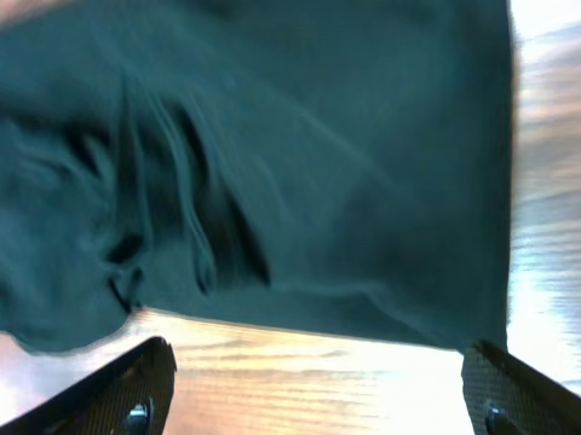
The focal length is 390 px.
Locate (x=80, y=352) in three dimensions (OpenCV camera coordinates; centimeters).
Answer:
(-20.6, 13.3, 40.1)

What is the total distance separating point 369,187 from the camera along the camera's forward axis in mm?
188

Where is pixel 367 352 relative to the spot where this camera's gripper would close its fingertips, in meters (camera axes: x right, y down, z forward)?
(0.039, 0.044, 0.132)

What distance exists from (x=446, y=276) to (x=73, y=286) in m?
0.304

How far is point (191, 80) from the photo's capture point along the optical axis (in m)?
0.215

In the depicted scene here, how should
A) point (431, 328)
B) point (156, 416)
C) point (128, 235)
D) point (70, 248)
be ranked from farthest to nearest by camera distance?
point (70, 248)
point (128, 235)
point (431, 328)
point (156, 416)

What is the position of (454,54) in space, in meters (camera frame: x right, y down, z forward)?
(0.064, -0.064, 0.149)

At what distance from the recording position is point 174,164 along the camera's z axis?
243mm

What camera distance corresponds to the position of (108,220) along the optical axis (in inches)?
11.34

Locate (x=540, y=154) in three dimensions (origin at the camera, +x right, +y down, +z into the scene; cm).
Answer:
(9.9, -2.5, 14.8)

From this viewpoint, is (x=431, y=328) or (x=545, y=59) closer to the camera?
(x=545, y=59)

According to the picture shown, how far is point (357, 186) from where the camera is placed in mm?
191

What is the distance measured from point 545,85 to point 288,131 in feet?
0.371

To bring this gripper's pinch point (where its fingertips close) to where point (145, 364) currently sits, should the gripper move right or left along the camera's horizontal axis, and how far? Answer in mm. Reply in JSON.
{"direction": "left", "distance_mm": 36}

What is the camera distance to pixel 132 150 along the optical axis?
258mm

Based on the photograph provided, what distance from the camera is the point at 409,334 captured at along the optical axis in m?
0.205

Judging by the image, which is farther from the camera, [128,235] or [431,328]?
[128,235]

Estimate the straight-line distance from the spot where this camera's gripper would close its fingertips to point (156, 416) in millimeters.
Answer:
37

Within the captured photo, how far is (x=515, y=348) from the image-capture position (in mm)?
182

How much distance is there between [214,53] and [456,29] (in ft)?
0.383

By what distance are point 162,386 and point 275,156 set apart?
137 mm

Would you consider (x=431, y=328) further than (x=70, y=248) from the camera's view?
No

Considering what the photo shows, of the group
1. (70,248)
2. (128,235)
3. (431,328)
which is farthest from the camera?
(70,248)

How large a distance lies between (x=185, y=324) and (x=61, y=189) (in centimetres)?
13.9

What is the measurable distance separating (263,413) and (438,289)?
0.595 ft

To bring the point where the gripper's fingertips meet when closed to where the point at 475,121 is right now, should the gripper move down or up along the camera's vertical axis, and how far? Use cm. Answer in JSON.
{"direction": "up", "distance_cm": 7.4}

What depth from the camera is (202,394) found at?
12.79 inches
